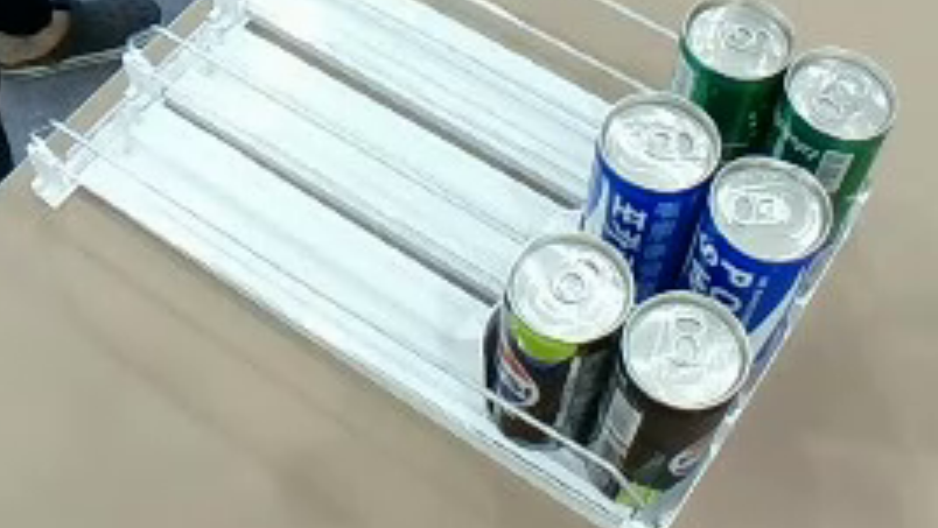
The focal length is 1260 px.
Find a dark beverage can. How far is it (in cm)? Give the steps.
Pixel: (568, 302)
Edges: (492, 318), (615, 359)
Apparent size = sqrt((615 - 492)^2 + (359 - 318)^2) = 130 px
Actual size: about 5.2 cm
Distance from the camera = focal length * actual size / apparent size = 1260 * 5.2 / 130 = 50.4 cm
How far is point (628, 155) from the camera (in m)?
0.51
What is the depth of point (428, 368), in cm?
60.8
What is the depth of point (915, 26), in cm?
73.1
